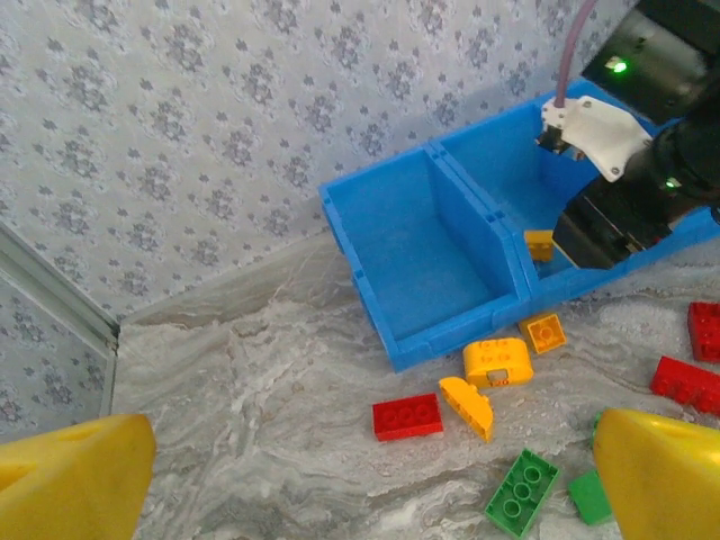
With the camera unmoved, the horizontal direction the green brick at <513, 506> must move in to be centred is left.
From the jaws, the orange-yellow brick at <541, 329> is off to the right as seen in the photo.
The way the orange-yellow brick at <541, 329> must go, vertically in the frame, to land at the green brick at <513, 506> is down.
